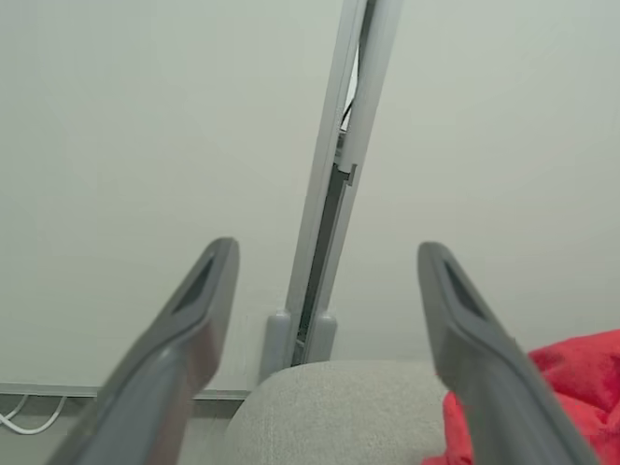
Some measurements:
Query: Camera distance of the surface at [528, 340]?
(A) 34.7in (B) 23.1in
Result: (A) 34.7in
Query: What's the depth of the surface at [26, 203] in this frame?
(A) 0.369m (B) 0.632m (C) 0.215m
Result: (B) 0.632m
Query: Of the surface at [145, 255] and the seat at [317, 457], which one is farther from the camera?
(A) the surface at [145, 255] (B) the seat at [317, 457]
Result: (A) the surface at [145, 255]
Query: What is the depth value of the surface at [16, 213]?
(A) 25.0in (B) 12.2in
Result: (A) 25.0in
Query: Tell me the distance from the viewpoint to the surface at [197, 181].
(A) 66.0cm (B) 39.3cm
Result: (A) 66.0cm
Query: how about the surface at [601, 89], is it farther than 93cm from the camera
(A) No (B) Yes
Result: (A) No
